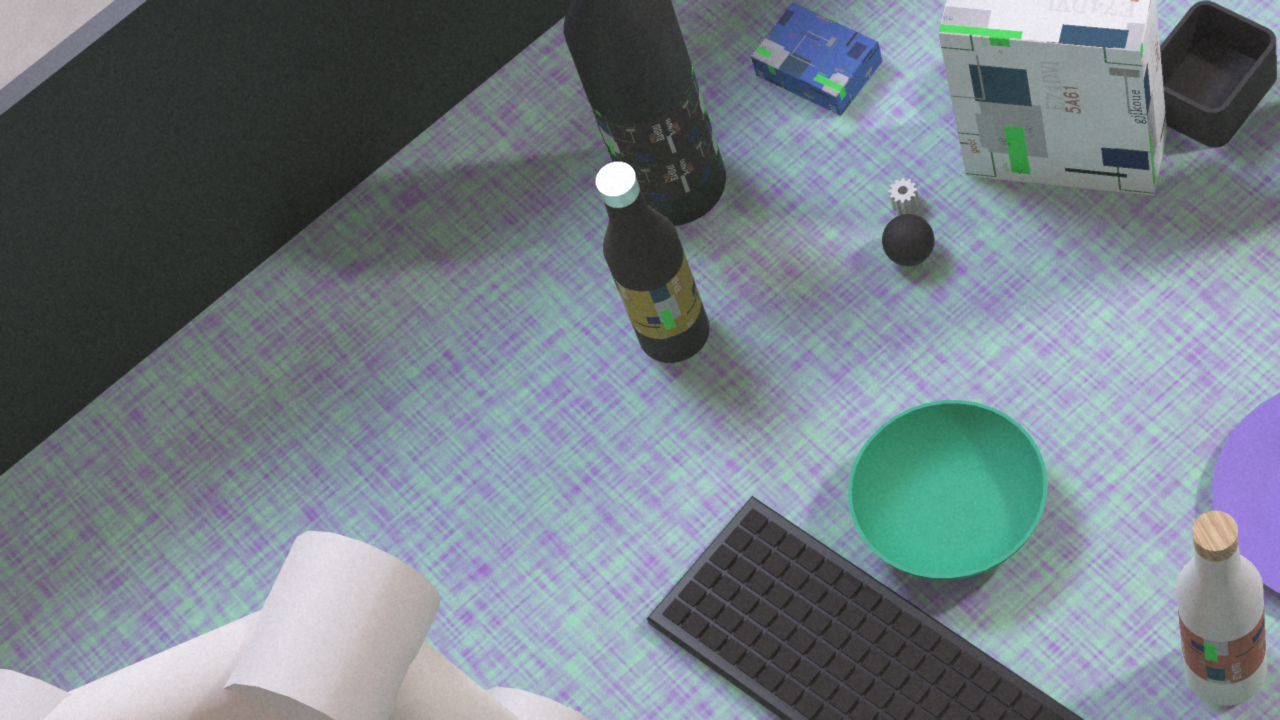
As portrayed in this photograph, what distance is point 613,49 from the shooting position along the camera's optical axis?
2.247 metres

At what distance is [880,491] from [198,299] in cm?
62.4

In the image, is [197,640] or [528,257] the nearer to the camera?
[197,640]

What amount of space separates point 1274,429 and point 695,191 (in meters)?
0.514

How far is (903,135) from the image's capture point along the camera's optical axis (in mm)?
2450

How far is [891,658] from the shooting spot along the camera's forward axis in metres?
2.203

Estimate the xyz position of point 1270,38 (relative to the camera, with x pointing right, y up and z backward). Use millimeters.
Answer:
(511, 260, -2367)

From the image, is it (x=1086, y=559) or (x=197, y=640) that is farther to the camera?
(x=1086, y=559)

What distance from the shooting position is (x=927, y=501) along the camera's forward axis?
2273 millimetres

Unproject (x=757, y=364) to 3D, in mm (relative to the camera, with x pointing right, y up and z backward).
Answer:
(95, -4, -2369)

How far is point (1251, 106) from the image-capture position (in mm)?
2385

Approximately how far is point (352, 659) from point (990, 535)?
0.620 m

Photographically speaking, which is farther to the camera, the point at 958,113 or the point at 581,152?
the point at 581,152

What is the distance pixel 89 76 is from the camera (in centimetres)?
223.5

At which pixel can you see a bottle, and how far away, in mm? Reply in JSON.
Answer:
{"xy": [1221, 615], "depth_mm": 2021}

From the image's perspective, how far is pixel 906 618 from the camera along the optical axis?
221.3 centimetres

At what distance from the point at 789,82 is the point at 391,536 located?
51.5 centimetres

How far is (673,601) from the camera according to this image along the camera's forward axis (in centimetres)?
226.0

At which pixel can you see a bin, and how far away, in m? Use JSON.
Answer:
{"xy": [1215, 72], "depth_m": 2.415}
